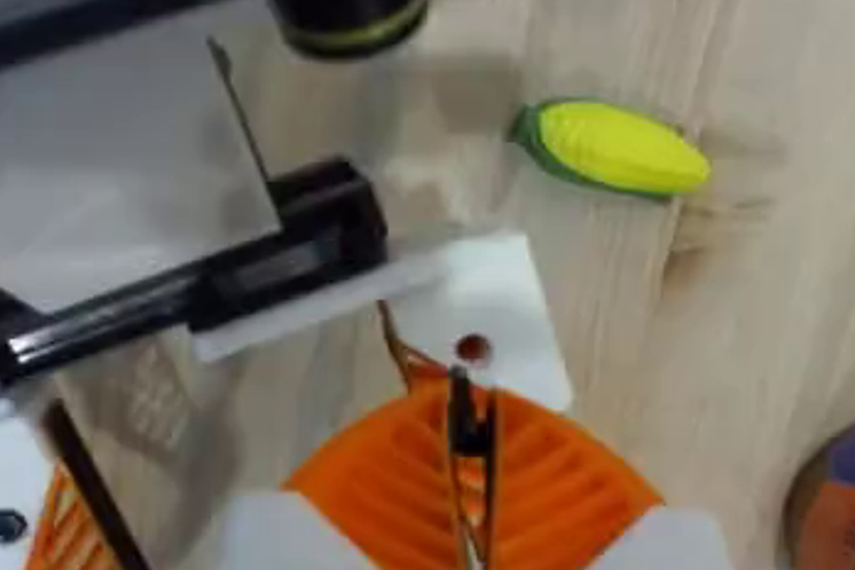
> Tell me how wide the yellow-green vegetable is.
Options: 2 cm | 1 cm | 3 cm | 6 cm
3 cm
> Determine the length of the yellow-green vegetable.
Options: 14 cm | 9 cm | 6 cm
9 cm
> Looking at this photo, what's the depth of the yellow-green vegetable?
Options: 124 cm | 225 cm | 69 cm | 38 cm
38 cm
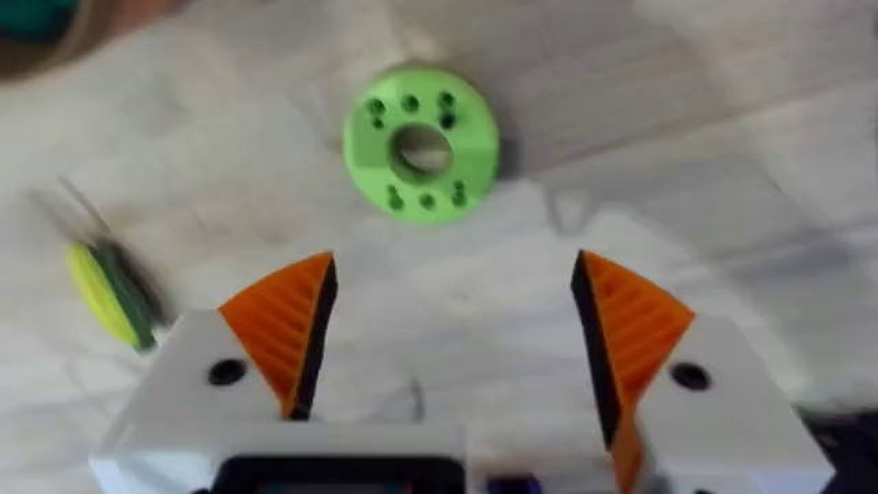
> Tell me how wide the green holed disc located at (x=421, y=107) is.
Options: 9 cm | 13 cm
9 cm
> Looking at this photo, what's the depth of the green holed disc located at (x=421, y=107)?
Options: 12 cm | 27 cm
27 cm
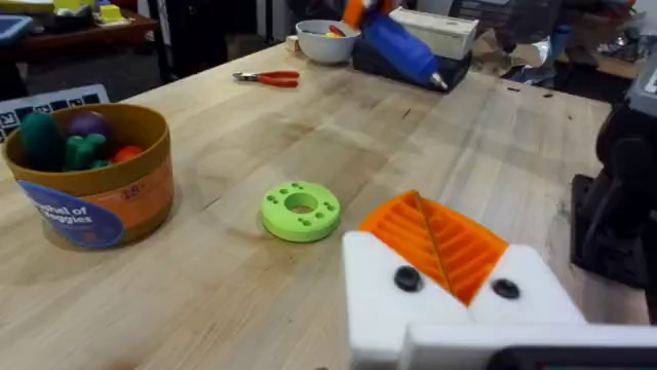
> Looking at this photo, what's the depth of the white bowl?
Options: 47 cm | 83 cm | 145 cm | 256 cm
83 cm
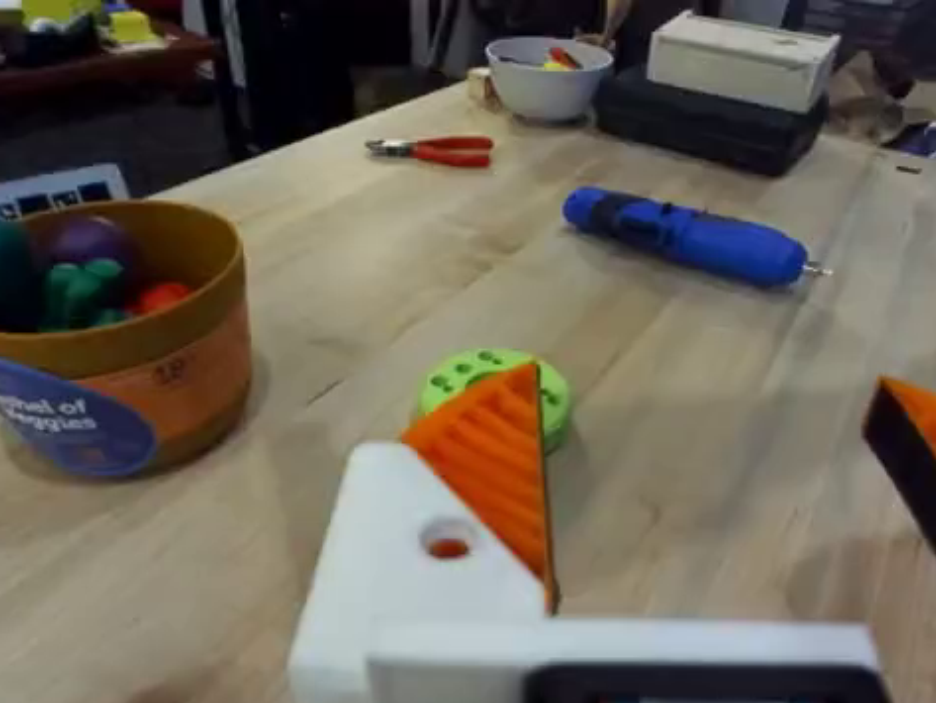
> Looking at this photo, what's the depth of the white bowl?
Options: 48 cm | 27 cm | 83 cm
83 cm
